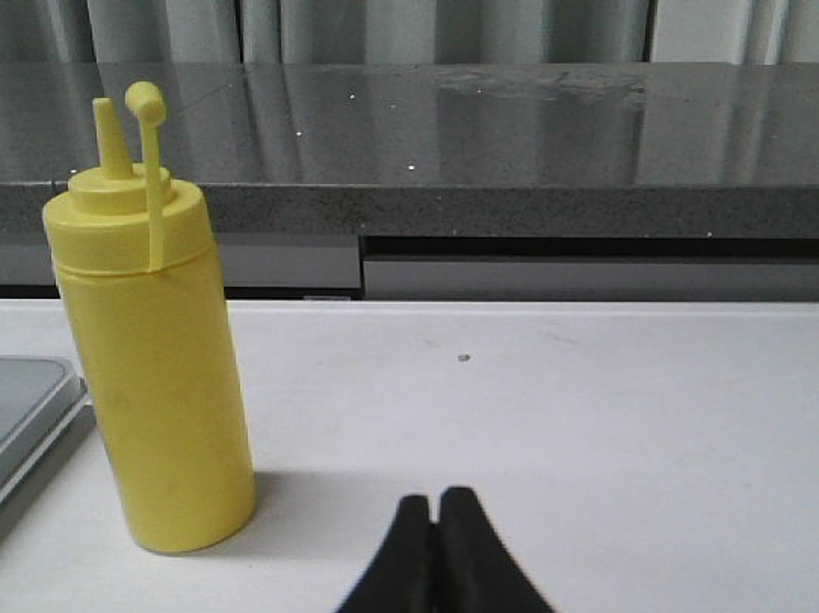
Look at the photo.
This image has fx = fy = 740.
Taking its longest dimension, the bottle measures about 198 millimetres.
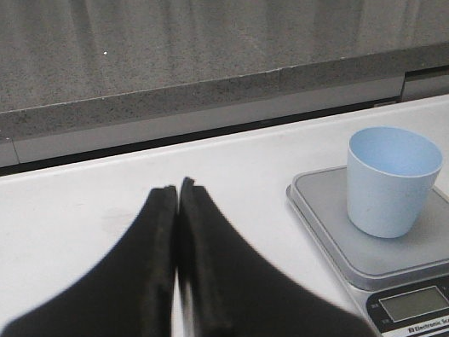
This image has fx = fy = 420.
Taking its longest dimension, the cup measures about 99 millimetres.
